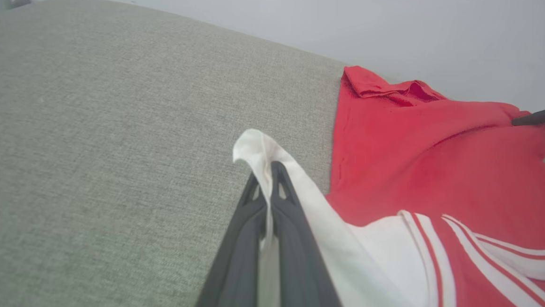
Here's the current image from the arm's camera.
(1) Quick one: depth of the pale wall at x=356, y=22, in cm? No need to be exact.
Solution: About 48cm
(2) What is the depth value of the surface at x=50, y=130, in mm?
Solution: About 159mm
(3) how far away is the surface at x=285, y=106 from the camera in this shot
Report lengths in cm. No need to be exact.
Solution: About 23cm
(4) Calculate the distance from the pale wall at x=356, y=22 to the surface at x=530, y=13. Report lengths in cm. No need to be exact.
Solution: About 35cm
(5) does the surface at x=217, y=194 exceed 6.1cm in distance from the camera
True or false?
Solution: True
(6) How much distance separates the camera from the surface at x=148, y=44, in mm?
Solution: About 259mm
